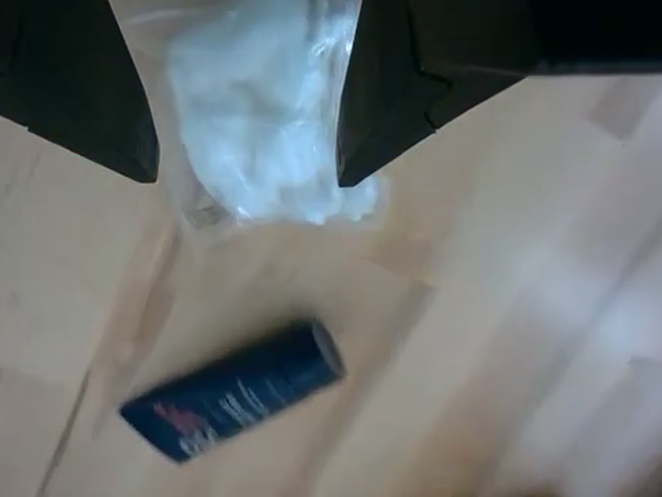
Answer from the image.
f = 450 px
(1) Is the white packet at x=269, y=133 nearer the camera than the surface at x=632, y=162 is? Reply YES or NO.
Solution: YES.
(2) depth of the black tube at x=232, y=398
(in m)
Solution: 0.187 m.
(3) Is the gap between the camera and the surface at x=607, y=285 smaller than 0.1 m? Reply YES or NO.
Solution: NO.
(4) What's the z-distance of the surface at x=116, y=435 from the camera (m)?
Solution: 0.206 m.
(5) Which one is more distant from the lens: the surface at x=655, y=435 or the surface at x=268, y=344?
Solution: The surface at x=655, y=435.
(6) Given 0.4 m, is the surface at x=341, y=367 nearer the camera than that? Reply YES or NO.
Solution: YES.
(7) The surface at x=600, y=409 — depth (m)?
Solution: 0.267 m.
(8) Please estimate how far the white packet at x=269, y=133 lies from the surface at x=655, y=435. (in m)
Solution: 0.290 m.
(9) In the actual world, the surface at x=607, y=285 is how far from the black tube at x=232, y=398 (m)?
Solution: 0.191 m.
